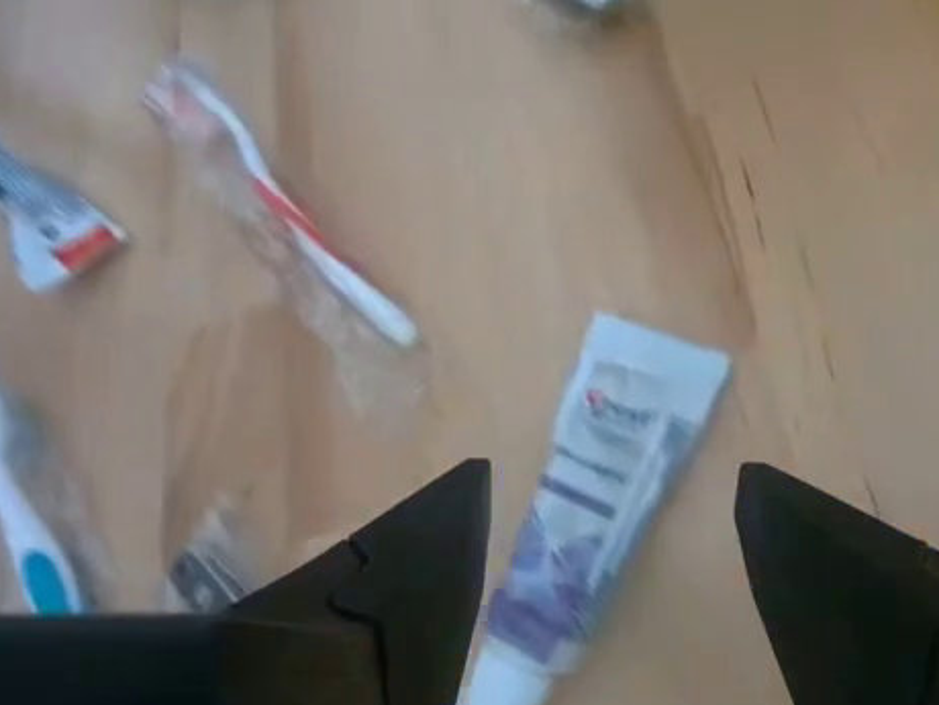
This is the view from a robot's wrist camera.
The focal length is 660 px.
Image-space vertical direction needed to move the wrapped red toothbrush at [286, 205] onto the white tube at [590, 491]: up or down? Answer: down
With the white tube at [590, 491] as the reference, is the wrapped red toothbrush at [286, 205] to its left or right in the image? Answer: left
